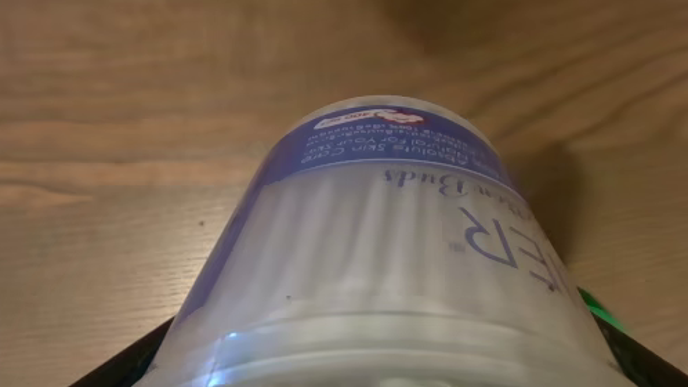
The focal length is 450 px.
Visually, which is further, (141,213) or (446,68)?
(141,213)

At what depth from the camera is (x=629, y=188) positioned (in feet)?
0.890

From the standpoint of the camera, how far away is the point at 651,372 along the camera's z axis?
62mm

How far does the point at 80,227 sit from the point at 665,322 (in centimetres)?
39.0

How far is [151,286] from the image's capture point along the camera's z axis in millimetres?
298

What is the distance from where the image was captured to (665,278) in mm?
284

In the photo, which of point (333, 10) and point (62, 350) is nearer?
point (333, 10)

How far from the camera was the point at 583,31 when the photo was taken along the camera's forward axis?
9.89 inches

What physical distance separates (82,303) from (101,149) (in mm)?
104

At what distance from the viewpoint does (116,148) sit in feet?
0.912

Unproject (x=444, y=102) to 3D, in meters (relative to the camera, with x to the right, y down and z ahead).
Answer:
(0.060, -0.054, 0.264)

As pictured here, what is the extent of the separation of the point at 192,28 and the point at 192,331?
0.235m

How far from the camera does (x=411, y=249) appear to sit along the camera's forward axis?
0.067 metres

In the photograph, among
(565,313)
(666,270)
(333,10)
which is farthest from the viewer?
(666,270)

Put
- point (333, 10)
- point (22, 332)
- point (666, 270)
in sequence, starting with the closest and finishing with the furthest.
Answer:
point (333, 10) → point (666, 270) → point (22, 332)

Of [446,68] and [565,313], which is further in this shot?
[446,68]

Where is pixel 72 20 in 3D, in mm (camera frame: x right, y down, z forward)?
(-153, -98, 261)

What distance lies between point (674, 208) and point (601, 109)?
84 mm

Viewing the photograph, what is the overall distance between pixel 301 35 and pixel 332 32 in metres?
0.018

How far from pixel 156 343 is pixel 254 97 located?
203 millimetres

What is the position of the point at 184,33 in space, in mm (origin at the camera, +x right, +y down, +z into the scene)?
(-91, -91, 261)

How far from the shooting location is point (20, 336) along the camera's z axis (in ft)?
1.016

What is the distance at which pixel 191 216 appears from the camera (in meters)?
0.286
